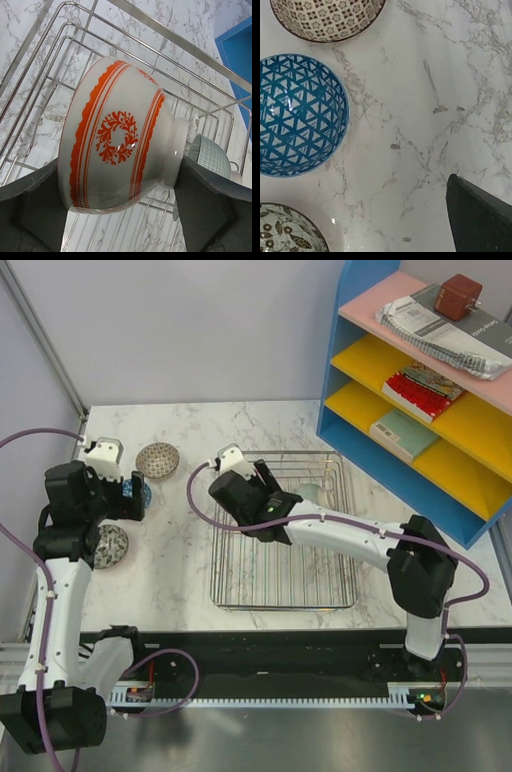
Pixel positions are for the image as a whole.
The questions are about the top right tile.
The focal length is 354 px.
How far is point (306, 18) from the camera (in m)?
0.388
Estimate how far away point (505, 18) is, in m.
0.386
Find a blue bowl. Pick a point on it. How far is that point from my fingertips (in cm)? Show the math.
Where the fingertips would meet: pixel (344, 184), depth ≈ 14.9 cm
Blue bowl: pixel (286, 114), depth ≈ 37.4 cm
Forward = object depth - fingertip depth = 37.4 - 14.9 = 22.5 cm
Right of the fingertips ≈ -6.4 cm
Down from the fingertips ≈ -4.6 cm
Straight-line distance = √(forward² + right² + down²) = √(22.5² + (-6.4)² + (-4.6)²) = 23.8 cm
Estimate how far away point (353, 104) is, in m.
0.381
